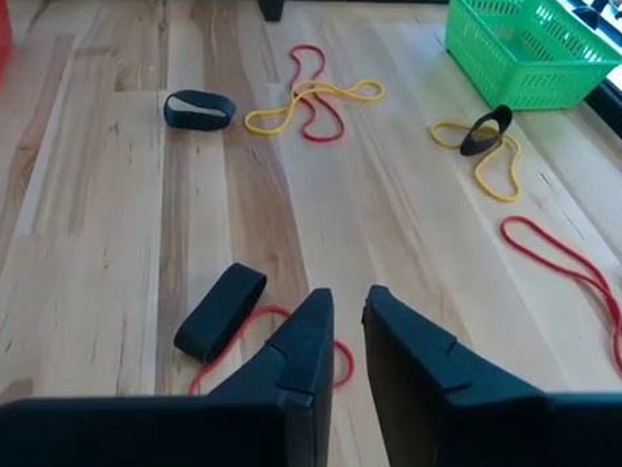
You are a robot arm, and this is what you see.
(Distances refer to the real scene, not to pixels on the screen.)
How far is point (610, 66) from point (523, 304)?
Best guess: 0.24 metres.

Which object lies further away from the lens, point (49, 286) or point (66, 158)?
Probably point (66, 158).

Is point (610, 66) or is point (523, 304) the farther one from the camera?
Looks like point (610, 66).

